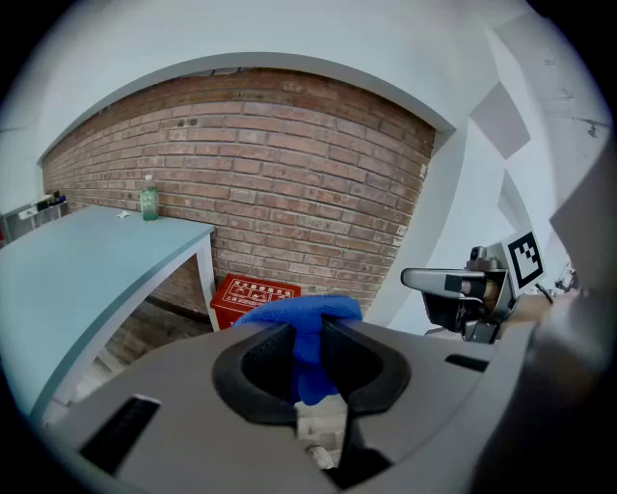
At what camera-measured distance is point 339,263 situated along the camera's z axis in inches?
28.79

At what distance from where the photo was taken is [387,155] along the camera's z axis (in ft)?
1.762

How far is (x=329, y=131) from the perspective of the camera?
492 mm

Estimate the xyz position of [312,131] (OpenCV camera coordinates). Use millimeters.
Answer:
(21, -448, 490)

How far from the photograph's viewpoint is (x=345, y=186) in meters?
0.585

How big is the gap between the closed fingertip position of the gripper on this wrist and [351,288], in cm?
76.3

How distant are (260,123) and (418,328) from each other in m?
1.364

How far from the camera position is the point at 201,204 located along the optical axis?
566mm

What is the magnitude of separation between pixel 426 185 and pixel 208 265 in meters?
1.134

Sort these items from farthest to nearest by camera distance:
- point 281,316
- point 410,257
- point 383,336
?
point 410,257 > point 281,316 > point 383,336

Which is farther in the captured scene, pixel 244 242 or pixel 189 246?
pixel 244 242

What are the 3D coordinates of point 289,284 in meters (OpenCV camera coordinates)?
(-0.096, 0.209, 0.760)

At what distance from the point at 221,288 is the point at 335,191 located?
0.647 m

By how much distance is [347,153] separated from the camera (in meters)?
0.532

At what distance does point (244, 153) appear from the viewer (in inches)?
19.81

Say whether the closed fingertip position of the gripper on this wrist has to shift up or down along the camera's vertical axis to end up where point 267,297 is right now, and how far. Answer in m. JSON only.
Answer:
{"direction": "down", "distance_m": 0.173}

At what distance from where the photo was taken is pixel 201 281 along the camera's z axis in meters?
0.636

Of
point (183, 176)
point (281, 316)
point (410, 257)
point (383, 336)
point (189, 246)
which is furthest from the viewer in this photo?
point (410, 257)

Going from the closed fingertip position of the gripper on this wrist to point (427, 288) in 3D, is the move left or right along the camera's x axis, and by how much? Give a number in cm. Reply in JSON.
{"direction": "right", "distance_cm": 14.0}

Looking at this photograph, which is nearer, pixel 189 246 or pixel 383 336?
pixel 383 336

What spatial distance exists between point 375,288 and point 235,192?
2.955ft

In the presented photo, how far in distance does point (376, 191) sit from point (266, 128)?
533 mm

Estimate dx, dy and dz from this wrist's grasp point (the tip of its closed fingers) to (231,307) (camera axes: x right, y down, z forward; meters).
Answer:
(-0.303, 0.190, 0.396)

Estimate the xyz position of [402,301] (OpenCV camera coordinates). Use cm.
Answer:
(47.6, 28.4, 62.9)

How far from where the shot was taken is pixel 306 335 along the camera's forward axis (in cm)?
9.2

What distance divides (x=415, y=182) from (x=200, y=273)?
1.145 metres

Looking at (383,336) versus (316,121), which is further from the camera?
(316,121)
